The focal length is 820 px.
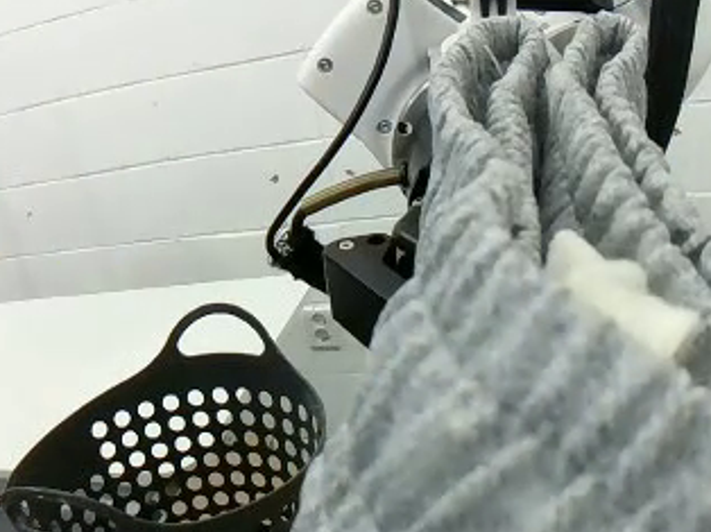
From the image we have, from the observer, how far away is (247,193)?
189.1cm

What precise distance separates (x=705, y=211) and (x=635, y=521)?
180.1cm

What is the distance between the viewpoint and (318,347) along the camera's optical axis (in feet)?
3.802

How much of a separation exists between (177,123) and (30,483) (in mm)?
1411

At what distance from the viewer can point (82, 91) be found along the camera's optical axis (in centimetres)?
189.5

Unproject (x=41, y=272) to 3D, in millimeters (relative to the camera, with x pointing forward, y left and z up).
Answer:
(2081, 838, -11)

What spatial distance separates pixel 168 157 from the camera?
190.3cm

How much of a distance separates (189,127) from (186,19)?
0.256 meters

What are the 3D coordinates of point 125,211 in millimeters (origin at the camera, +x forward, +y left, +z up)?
(1971, 567, 139)

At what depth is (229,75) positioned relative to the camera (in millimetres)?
1817

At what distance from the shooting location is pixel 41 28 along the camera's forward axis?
1863 mm

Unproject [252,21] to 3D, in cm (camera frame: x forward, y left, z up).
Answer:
(177.1, 22.4, 55.1)

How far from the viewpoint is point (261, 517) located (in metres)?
0.498

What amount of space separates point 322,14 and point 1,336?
37.64 inches

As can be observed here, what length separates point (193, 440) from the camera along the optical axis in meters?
0.693

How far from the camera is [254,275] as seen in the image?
1951 millimetres

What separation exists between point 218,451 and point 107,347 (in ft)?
2.010

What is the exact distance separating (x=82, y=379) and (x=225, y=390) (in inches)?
22.05
